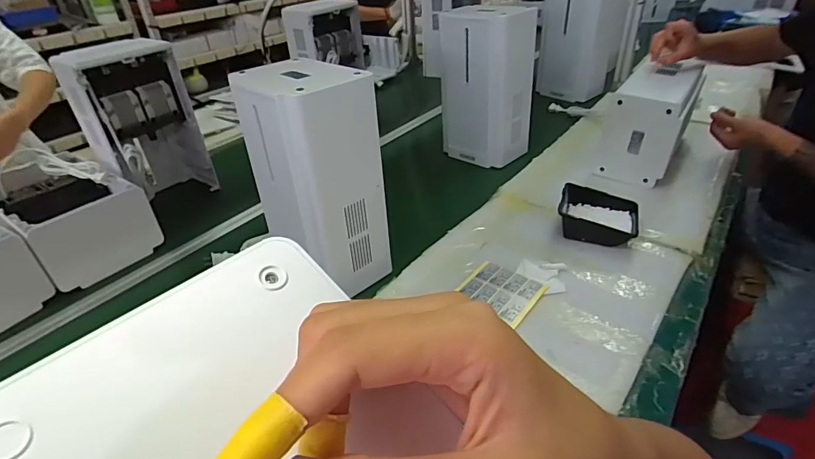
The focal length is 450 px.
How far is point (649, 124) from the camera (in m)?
0.987
